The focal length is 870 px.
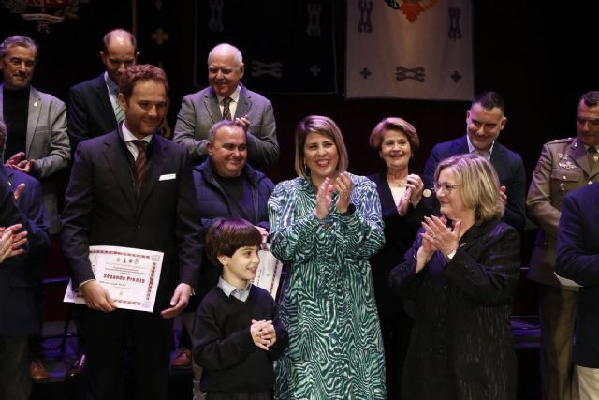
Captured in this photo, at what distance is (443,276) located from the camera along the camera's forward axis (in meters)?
3.85

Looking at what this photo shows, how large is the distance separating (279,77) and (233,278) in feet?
12.2

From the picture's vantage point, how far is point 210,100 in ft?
17.2

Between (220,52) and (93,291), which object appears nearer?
(93,291)

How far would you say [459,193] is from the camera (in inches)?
151

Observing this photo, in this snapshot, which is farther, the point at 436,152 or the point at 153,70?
the point at 436,152

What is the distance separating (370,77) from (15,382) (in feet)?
14.0

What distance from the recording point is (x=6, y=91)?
509cm

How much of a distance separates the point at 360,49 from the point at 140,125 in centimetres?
369

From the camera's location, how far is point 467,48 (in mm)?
7746

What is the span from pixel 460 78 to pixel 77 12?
3320 mm

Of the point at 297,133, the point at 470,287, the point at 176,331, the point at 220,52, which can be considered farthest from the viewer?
the point at 176,331

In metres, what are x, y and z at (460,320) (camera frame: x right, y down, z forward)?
(0.69, 0.52, 3.75)

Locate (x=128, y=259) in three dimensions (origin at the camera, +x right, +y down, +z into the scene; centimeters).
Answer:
(-79, 27, 406)

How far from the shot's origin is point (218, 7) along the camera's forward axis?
709 cm

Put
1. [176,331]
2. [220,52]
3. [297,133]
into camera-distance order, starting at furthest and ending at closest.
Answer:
[176,331] > [220,52] > [297,133]

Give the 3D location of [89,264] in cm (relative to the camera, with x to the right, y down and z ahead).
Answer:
(-97, 30, 405)

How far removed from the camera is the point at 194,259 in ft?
13.8

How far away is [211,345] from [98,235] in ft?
2.86

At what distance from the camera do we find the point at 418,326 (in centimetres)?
392

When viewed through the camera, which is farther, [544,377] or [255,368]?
[544,377]

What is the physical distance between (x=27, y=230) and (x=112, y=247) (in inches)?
19.3

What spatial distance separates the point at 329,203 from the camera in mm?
3980
